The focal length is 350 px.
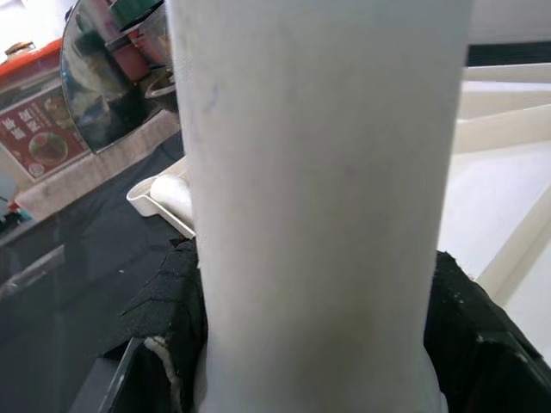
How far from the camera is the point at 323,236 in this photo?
0.189ft

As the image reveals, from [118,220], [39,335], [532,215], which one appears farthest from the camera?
[118,220]

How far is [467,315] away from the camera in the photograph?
64mm

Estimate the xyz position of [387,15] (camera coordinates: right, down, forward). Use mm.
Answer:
(16, -28, 50)

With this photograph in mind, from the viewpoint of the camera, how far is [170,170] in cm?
50.3

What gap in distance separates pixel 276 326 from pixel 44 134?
1.078 metres

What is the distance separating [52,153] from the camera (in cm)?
93.9

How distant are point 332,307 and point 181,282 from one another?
31 mm

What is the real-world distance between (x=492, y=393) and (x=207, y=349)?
52 mm

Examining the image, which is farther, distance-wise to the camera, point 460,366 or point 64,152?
point 64,152

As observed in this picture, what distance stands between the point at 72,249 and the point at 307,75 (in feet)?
1.856

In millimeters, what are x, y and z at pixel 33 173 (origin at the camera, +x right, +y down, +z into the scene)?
(-654, -91, 934)

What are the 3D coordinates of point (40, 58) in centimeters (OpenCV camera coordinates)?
(-58.7, -36.7, 86.3)

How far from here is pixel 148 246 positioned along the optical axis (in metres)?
0.431

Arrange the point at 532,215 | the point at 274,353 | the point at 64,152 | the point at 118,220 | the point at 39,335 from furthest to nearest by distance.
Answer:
1. the point at 64,152
2. the point at 118,220
3. the point at 39,335
4. the point at 532,215
5. the point at 274,353

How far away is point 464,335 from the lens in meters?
0.063

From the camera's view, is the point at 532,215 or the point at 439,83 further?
the point at 532,215

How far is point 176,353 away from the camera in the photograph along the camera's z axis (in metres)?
0.060

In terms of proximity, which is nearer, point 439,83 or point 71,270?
point 439,83

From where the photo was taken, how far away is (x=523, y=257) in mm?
203

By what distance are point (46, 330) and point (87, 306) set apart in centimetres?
4.7

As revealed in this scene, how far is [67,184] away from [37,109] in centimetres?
20.0

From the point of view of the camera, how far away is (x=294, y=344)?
5.6cm
